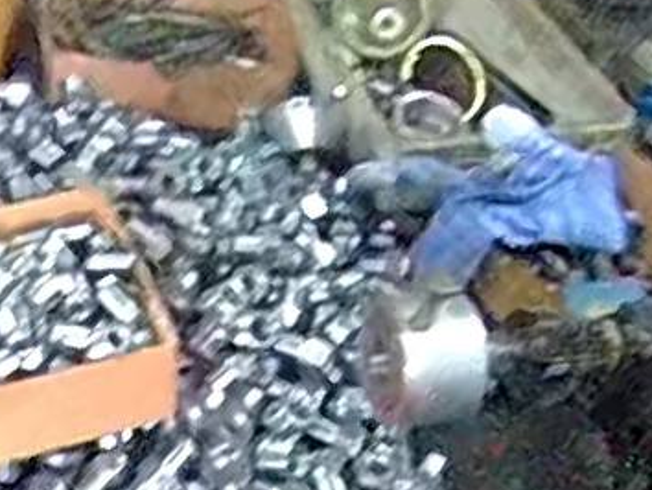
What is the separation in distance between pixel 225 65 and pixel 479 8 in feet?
0.632

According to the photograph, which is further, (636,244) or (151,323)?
(636,244)

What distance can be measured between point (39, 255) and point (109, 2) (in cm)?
35.8

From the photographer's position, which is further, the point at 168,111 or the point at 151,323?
the point at 168,111

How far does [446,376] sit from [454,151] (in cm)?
31.8

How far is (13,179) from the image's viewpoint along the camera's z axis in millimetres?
665

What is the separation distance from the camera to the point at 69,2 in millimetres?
805

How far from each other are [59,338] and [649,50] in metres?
0.600

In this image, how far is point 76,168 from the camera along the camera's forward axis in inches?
26.62

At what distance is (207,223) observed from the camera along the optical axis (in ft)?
2.101

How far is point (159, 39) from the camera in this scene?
0.836m

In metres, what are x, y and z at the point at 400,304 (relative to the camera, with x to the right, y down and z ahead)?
(0.026, 0.021, 0.416)

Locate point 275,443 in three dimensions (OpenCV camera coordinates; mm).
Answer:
(-25, 97, 568)

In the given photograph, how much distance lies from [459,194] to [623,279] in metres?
0.111

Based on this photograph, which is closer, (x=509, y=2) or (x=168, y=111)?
(x=168, y=111)

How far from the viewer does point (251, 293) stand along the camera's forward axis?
24.83 inches

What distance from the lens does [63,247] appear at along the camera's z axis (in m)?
0.540

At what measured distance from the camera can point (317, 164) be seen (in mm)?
770

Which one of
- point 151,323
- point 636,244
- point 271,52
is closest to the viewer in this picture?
point 151,323

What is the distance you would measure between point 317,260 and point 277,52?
8.39 inches

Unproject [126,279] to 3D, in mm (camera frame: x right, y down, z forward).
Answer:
(-91, 15, 525)

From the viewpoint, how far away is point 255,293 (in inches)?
24.87

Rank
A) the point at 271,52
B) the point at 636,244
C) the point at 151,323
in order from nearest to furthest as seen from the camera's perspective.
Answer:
the point at 151,323
the point at 636,244
the point at 271,52
